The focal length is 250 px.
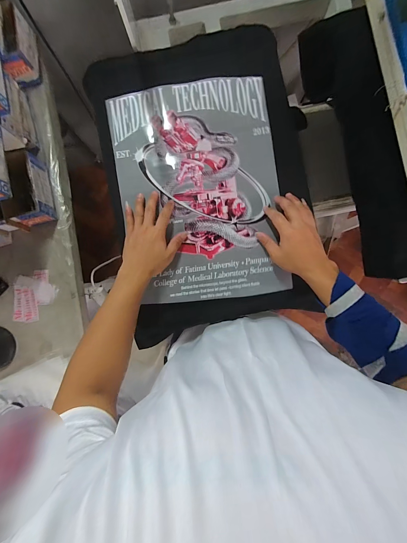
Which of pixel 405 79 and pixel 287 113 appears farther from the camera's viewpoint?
pixel 287 113

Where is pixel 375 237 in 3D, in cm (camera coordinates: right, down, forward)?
(39.5, -7.9, 57.0)

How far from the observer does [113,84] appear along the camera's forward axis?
529 millimetres

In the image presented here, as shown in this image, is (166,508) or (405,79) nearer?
(166,508)

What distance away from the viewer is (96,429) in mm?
273

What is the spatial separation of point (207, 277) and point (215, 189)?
18.3 centimetres

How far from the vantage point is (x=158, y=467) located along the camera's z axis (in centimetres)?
18.5

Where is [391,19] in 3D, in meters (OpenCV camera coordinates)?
(0.311, -0.416, 0.408)

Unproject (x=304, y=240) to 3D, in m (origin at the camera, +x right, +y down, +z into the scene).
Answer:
(0.174, -0.053, 0.425)

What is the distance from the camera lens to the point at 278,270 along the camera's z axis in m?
0.505

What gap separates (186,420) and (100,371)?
0.670 feet

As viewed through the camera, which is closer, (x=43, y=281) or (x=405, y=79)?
(x=405, y=79)

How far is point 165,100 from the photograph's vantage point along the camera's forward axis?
52.3 centimetres

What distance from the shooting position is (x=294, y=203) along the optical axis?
464 mm

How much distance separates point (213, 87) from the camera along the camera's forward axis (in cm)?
52.3

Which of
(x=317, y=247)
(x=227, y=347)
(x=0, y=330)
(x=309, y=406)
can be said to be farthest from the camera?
(x=0, y=330)

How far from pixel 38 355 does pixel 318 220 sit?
109.1cm

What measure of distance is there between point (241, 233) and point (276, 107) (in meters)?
0.275

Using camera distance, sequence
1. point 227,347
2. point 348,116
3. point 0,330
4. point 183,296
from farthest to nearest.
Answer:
point 0,330 > point 348,116 > point 183,296 > point 227,347

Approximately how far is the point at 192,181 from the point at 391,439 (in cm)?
48.2

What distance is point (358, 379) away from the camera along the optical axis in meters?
0.250

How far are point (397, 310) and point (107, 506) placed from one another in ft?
5.593

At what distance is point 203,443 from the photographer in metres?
0.195
